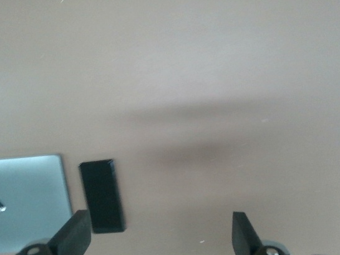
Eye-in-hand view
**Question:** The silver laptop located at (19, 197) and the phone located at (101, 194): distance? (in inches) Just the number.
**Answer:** 7.2

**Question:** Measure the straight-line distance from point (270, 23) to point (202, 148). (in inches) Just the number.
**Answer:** 10.3

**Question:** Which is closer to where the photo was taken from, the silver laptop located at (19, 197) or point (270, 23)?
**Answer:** point (270, 23)

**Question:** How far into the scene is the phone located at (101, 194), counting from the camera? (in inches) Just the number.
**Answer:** 20.0

